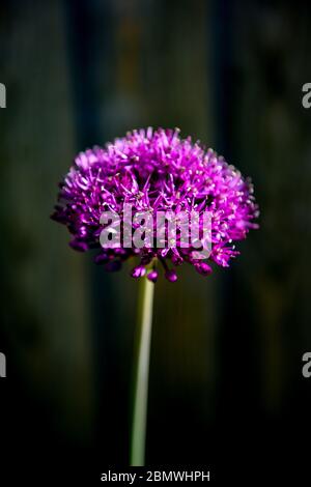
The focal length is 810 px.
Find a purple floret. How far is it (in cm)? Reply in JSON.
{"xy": [156, 190], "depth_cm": 32.9}
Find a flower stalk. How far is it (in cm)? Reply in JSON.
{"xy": [141, 371], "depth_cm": 33.7}
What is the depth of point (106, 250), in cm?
31.8
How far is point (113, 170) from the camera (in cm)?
33.2
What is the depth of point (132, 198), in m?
0.32
